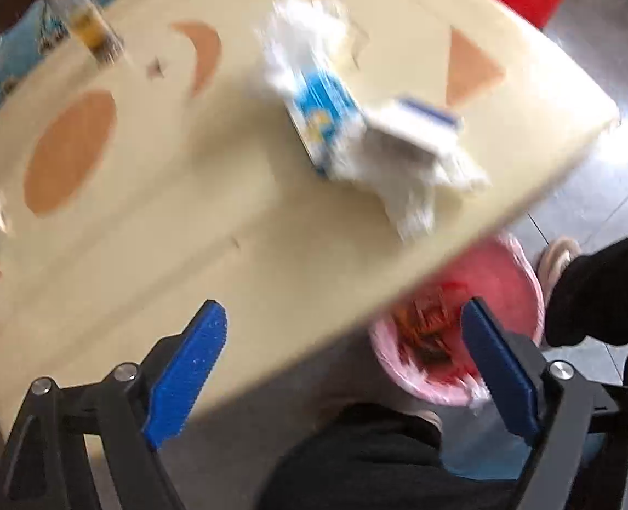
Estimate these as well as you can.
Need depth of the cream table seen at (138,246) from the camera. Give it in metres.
Approximately 0.313 metres
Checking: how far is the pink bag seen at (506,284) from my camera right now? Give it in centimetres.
Approximately 48.9 centimetres
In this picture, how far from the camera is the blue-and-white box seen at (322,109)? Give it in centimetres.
Approximately 28.7 centimetres
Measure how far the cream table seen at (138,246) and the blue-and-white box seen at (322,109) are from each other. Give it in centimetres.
Approximately 22.7 centimetres
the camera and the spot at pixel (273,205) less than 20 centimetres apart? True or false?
False
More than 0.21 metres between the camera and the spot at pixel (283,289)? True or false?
True
